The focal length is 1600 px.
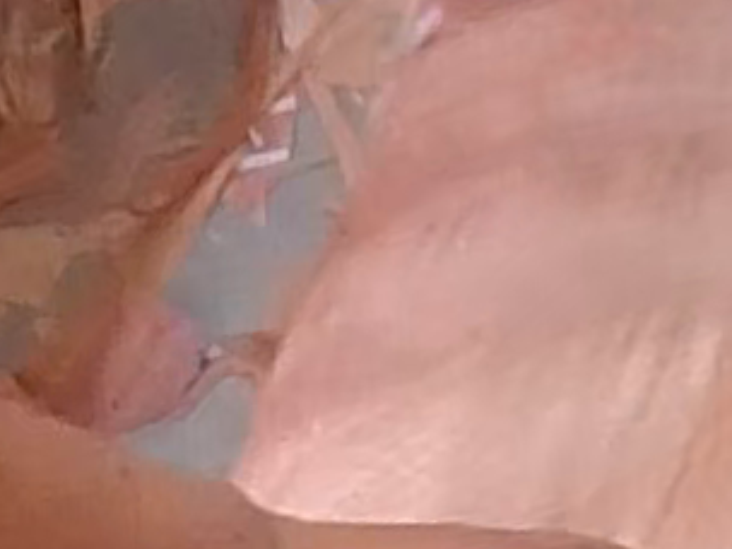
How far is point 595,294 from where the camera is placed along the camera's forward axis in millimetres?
556

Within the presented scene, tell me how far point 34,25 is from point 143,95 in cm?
15.1

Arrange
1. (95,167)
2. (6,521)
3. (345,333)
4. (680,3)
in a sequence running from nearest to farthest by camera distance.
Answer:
1. (6,521)
2. (345,333)
3. (680,3)
4. (95,167)

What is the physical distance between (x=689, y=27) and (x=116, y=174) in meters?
1.04

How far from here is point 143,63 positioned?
66.26 inches

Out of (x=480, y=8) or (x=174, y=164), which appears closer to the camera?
(x=480, y=8)

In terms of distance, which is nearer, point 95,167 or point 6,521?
point 6,521

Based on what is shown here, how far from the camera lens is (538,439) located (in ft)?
1.72

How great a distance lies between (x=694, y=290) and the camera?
1.825 feet

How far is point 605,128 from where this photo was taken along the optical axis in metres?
0.60

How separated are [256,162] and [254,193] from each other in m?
0.04

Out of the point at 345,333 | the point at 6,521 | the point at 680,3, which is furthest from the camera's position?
the point at 680,3

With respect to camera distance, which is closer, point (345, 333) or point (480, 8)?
point (345, 333)

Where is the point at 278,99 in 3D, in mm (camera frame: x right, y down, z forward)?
(-91, -180, 1662)

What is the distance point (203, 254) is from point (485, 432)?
1052 mm

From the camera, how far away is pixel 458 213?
1.919 feet

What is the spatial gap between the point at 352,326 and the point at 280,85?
3.723ft

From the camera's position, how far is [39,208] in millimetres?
1566

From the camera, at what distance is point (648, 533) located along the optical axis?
51.0 cm

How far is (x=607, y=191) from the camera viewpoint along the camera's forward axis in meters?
0.58

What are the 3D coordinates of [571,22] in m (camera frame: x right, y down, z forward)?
(0.079, -0.097, 0.632)

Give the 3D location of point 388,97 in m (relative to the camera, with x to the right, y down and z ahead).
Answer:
(0.009, -0.069, 0.636)
